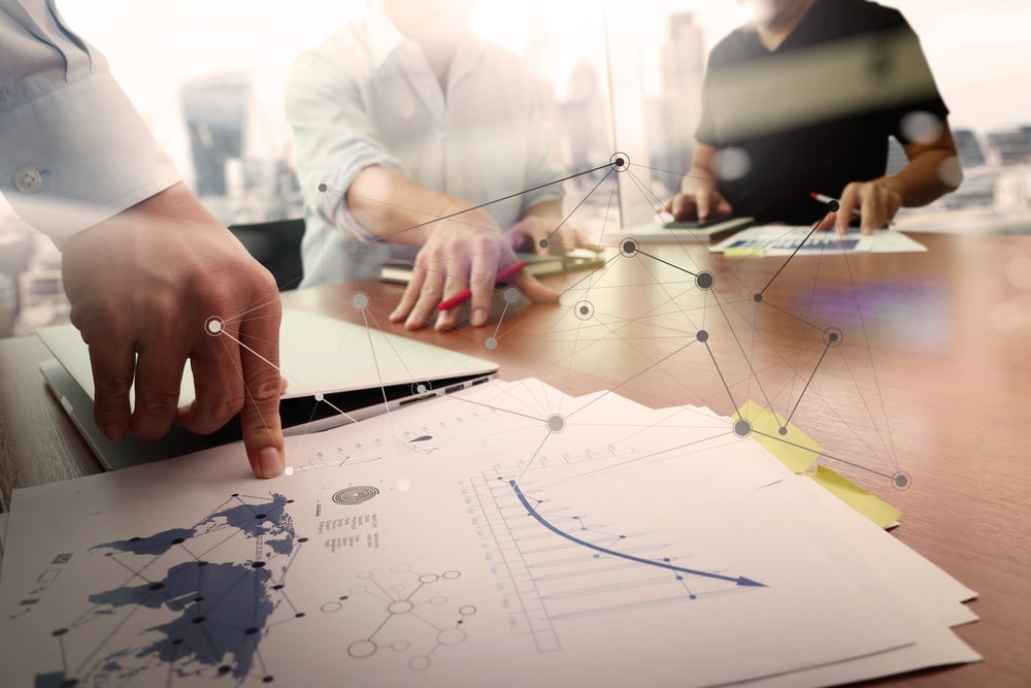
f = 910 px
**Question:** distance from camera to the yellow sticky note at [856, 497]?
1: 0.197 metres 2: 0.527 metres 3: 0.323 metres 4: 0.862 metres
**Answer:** 2: 0.527 metres

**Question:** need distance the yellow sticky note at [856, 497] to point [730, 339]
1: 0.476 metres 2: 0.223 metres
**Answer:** 2: 0.223 metres

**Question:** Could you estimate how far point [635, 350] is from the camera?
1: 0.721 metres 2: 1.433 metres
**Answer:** 1: 0.721 metres

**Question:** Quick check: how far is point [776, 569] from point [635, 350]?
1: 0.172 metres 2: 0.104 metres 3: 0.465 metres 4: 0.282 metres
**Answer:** 4: 0.282 metres

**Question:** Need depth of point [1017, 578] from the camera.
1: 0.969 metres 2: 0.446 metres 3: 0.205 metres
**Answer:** 2: 0.446 metres

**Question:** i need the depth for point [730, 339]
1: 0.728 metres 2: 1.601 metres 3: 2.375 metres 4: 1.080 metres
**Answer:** 1: 0.728 metres

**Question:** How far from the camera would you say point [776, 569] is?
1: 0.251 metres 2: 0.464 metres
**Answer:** 2: 0.464 metres

